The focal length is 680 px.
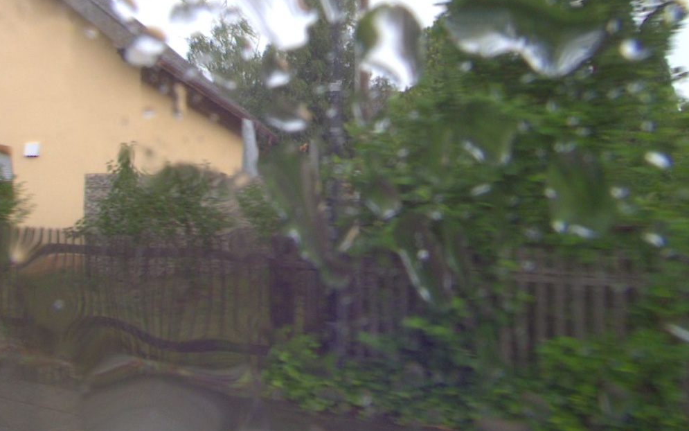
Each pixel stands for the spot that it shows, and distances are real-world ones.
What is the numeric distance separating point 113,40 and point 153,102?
1309mm

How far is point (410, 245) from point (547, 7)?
171 cm

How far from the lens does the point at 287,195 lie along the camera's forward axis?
9.67 m

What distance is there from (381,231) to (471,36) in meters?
1.45

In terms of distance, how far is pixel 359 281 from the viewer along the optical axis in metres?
4.95

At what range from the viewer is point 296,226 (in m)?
10.00

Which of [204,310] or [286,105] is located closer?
[204,310]

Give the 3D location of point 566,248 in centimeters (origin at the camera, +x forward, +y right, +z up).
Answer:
(401, 128, -18)

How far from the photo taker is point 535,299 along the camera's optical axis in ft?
13.9

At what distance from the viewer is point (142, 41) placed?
1170cm

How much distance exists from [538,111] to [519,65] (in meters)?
0.31

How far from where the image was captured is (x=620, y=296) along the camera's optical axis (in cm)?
407

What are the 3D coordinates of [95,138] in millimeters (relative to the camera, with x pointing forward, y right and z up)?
(12414, -4658, 1390)

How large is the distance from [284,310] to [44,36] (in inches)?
302

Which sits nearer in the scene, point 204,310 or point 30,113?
point 204,310

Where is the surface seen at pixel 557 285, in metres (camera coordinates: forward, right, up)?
(4.08, 1.25, -0.39)

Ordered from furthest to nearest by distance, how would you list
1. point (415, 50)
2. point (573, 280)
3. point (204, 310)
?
1. point (415, 50)
2. point (204, 310)
3. point (573, 280)

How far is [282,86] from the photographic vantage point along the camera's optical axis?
38428 mm

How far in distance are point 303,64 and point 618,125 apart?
35860 millimetres

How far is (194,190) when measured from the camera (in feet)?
29.6

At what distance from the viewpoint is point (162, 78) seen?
13.3 meters

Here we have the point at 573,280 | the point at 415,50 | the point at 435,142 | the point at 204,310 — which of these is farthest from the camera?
the point at 415,50

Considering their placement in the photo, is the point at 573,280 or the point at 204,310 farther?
the point at 204,310
